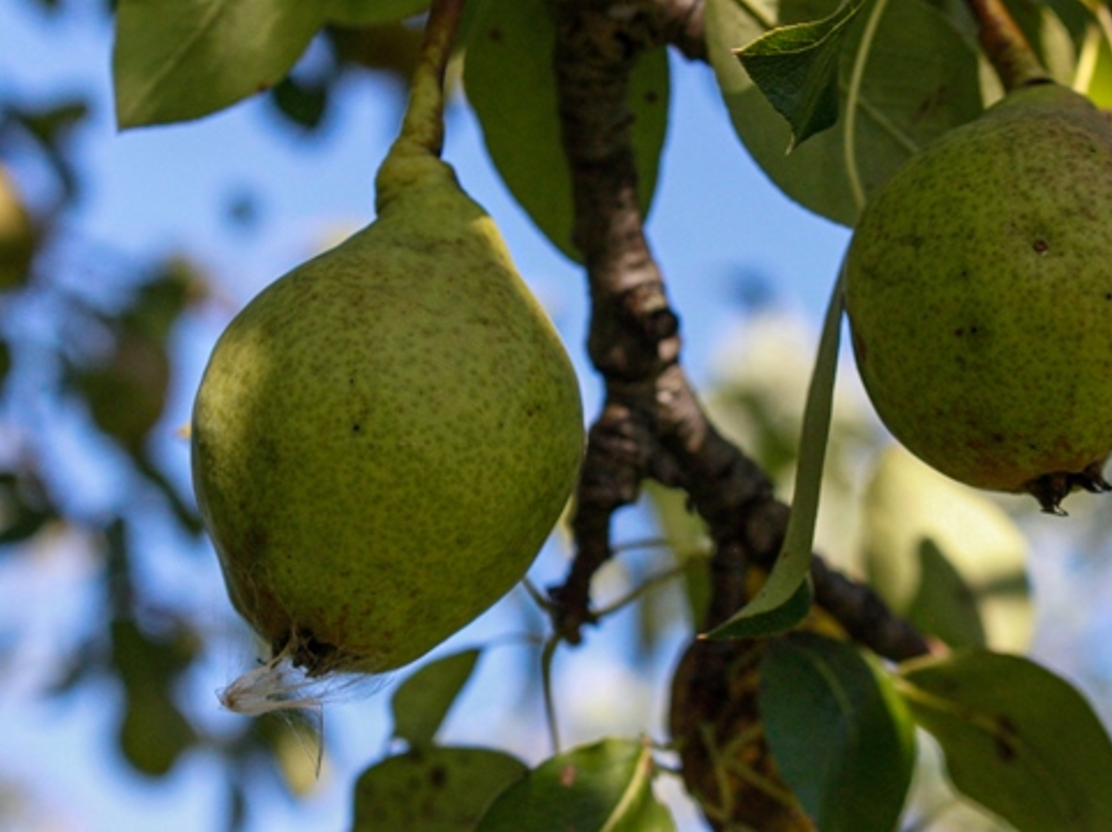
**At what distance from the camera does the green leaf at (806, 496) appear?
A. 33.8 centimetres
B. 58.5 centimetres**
A

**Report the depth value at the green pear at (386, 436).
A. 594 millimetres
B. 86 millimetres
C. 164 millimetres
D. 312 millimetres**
D

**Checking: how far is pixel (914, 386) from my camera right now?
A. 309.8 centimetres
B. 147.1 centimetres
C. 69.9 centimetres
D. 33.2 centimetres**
D

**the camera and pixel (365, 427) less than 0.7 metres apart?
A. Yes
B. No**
A

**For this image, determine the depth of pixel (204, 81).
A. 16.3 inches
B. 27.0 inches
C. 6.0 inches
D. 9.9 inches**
A

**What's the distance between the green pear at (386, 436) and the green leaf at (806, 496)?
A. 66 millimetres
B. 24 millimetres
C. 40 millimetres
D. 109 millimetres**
A

